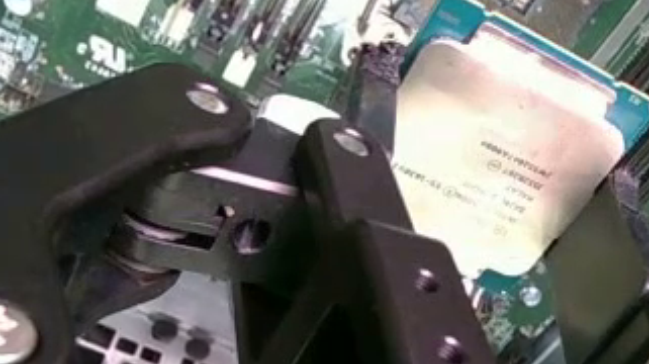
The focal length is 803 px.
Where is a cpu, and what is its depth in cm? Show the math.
Position in the image: (528, 126)
Opposite edges: (397, 94), (588, 201)
Span in pixels = √((588 − 397)² + (201 − 94)²) = 219 px
Physical span ≈ 4.2 cm
Distance from the camera = focal length × physical span / span in pixels = 803 × 4.2 / 219 = 15.4 cm
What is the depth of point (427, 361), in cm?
7.5
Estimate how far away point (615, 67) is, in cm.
24.4
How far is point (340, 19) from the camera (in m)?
0.235
